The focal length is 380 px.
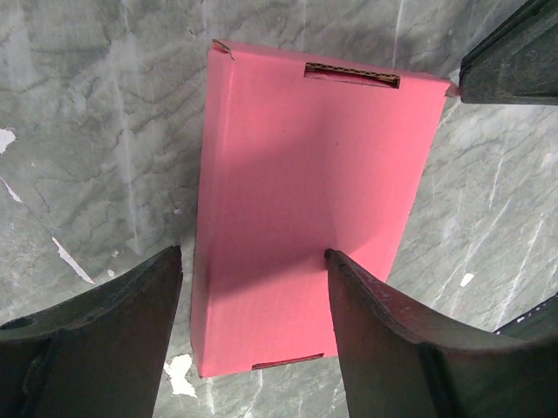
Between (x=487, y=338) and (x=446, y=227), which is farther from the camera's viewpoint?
(x=446, y=227)

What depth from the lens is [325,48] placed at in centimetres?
13.7

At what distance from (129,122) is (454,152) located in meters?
0.147

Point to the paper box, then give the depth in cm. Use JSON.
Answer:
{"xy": [301, 192], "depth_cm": 13.1}

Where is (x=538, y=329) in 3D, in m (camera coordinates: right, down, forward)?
(0.206, 0.096, 0.301)

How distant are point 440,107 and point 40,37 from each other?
13.1 cm

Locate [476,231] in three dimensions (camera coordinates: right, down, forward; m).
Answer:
(0.112, 0.013, 0.216)

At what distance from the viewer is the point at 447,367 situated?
5.1 centimetres

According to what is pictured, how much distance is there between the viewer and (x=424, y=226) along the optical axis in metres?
0.199

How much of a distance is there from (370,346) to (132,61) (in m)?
0.107

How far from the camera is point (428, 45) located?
0.498 feet

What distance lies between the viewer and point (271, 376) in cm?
21.1

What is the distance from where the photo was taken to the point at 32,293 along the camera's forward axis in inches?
5.47

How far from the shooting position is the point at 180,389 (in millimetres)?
191

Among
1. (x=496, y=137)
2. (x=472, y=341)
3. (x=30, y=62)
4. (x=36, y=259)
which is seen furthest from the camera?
(x=496, y=137)

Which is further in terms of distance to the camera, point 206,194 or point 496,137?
point 496,137

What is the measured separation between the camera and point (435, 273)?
0.221 m

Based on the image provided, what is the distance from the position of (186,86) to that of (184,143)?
0.065 feet
